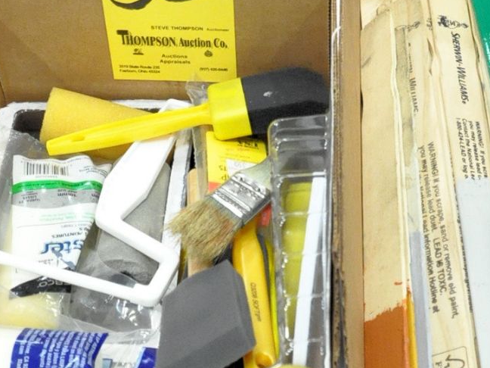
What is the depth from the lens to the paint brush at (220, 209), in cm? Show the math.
Edge pixels: (172, 234), (270, 166)
True size across the view ≈ 11.2 cm
Apparent size = √((270 - 172)² + (234 - 166)²) = 119 px
Focal length ≈ 1040 px
Depth = focal length · true size / apparent size = 1040 · 11.2 / 119 = 97.9 cm
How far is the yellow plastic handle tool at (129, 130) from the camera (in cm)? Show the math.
Edge pixels: (47, 151), (210, 113)
True size across the view ≈ 17.9 cm
Apparent size = √((210 - 47)² + (151 - 113)²) = 167 px
Depth = focal length · true size / apparent size = 1040 · 17.9 / 167 = 111.5 cm
